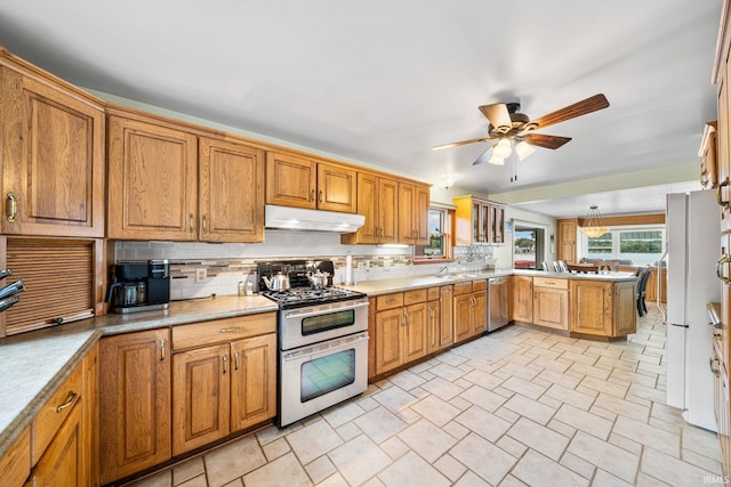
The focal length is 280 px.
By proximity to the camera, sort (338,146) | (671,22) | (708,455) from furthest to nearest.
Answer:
(338,146) > (708,455) > (671,22)

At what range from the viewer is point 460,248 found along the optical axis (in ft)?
15.8

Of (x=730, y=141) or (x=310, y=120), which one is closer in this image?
(x=730, y=141)

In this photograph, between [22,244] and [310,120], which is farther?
[310,120]

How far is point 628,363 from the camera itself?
124 inches

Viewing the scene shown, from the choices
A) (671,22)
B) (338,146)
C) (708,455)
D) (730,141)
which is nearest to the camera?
(730,141)

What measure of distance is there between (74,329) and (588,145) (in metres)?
4.33

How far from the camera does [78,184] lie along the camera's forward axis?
4.99 ft

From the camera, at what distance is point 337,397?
2.27m

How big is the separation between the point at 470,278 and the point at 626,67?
2559 mm

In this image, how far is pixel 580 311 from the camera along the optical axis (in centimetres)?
394

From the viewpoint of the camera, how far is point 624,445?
6.10 feet

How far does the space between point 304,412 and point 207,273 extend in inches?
53.2

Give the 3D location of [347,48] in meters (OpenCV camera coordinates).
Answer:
(-0.10, -1.07, 1.53)

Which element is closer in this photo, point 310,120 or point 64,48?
point 64,48

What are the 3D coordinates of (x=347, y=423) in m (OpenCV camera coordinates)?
(-0.13, 1.35, 2.10)

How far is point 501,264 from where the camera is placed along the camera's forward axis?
5.53m

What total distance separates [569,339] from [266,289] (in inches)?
163

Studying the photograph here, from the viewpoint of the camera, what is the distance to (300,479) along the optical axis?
1598 millimetres

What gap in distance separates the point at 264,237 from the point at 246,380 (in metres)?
1.13

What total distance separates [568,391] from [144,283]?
3.52 metres

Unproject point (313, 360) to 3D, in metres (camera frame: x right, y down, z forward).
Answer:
(-0.40, 0.90, 2.14)

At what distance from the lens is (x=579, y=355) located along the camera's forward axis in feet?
11.1
